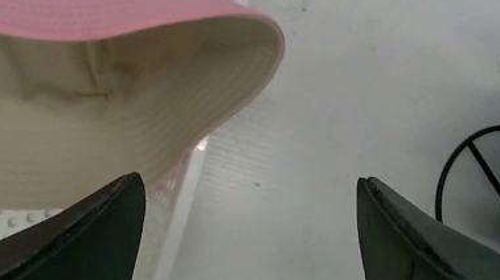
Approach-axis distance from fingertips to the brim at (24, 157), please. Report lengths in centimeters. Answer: 12.1 centimeters along the approach axis.
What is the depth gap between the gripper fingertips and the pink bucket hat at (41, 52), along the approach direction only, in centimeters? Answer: Looks like 18.0 centimeters.
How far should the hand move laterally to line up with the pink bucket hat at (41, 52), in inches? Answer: 6.1 inches to the left or so.
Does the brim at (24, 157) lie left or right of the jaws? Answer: For the brim at (24, 157), it's left.
